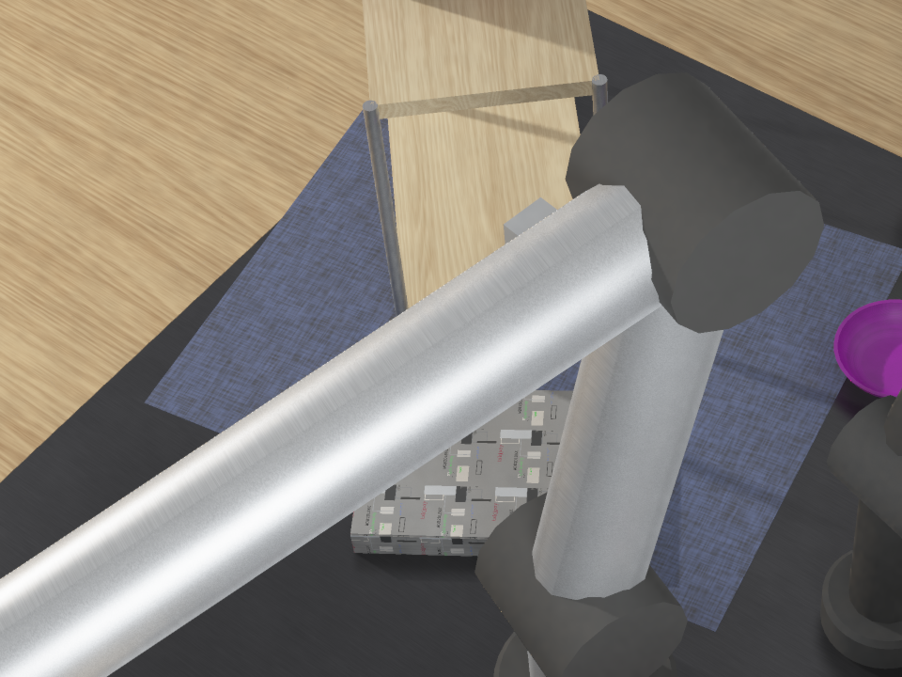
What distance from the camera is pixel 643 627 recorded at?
4.522ft

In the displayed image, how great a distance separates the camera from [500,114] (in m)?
1.884

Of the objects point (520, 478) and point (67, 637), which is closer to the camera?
point (67, 637)

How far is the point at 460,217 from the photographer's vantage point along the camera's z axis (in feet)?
5.945

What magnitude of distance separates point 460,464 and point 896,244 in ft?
1.382

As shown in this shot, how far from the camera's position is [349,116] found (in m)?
3.255

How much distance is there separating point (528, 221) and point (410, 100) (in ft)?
0.790

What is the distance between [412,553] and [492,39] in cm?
38.8

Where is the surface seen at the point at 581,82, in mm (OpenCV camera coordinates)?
(93, -183, 1536)

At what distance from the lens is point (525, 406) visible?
5.477 ft

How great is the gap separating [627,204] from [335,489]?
217 millimetres

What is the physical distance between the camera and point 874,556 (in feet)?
4.774

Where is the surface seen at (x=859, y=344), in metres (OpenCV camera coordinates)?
(0.323, 0.005, 1.704)

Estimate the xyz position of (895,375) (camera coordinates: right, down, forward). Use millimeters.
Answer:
(348, 29, 1685)

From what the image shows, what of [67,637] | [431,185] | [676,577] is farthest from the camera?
[431,185]

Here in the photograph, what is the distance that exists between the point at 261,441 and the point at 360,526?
0.482 meters

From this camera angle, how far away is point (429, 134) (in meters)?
1.876

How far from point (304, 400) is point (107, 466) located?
589mm

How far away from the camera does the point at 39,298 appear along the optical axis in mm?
3076

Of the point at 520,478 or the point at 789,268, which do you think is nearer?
the point at 789,268

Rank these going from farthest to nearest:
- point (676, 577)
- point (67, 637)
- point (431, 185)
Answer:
point (431, 185), point (676, 577), point (67, 637)

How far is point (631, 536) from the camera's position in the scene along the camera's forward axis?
1.326 m
